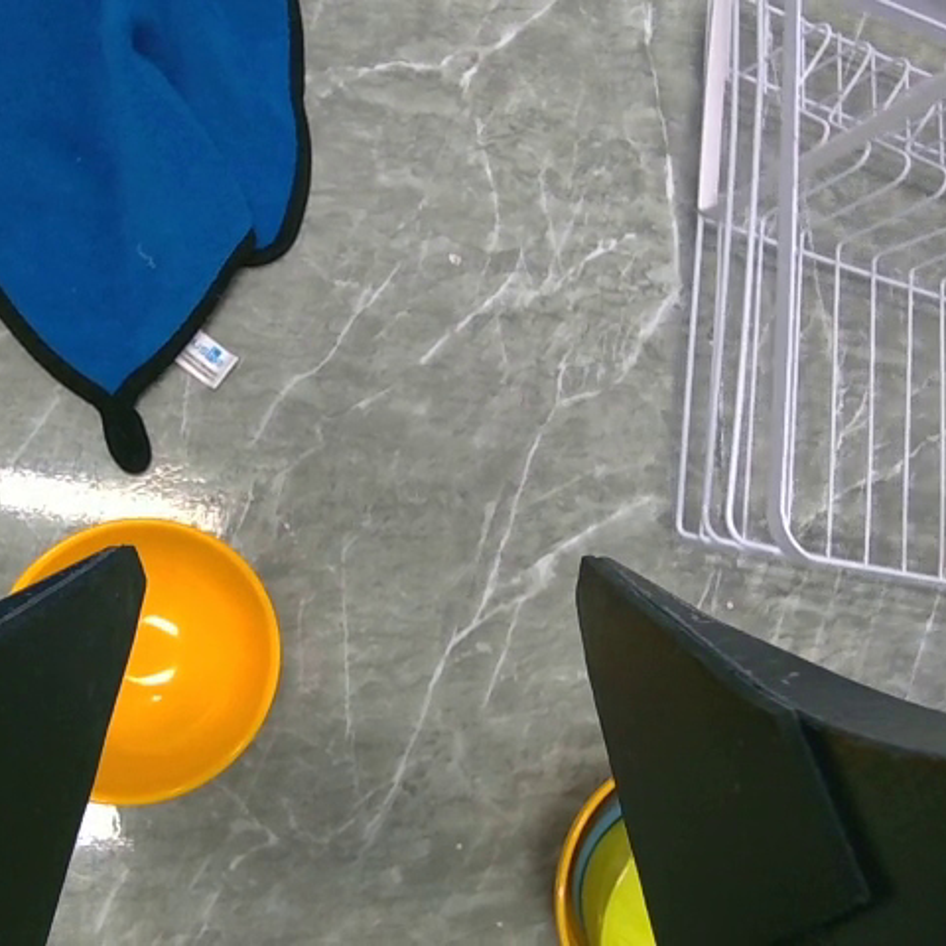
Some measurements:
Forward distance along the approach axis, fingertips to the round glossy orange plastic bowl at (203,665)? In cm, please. Roughly 7.2 centimetres
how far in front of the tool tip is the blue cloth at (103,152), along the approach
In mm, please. Roughly 285 millimetres
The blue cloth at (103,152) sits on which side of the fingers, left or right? Left
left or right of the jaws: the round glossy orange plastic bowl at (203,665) Left
